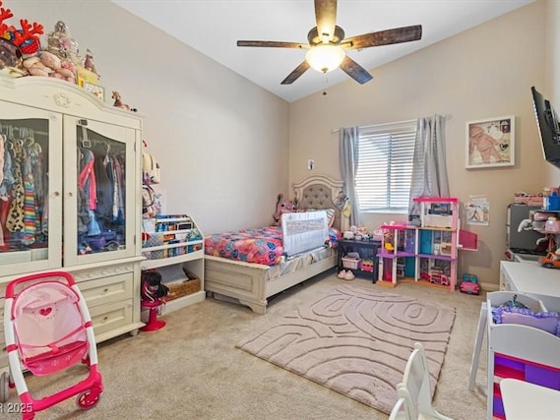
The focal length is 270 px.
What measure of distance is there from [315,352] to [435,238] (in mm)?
2513

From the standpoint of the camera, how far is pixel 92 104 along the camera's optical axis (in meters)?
2.15

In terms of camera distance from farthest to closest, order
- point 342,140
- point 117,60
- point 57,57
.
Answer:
point 342,140, point 117,60, point 57,57

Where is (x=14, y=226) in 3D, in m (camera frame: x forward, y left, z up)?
(1.87, 1.73, -0.11)

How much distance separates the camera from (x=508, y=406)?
2.29 feet

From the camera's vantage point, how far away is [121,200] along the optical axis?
2.37 m

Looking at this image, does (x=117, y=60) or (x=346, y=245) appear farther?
(x=346, y=245)

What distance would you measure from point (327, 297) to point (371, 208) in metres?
1.85

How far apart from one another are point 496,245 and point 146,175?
4209mm

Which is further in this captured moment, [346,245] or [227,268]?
[346,245]

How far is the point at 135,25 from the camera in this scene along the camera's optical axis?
2963mm

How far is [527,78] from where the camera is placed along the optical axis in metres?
3.18

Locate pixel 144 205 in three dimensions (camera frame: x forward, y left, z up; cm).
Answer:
(266, 128, 5)

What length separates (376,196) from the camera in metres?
4.35

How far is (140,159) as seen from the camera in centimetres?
246

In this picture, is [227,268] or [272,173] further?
[272,173]

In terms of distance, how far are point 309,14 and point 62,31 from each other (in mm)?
2265

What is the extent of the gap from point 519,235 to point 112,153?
13.2ft

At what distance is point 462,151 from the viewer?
360 cm

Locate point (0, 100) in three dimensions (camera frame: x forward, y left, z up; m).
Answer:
(1.76, 1.70, 0.67)

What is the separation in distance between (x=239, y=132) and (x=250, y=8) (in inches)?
66.4

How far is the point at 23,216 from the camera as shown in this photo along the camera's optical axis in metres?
1.90

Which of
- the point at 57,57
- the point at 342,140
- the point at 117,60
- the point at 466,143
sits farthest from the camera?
the point at 342,140
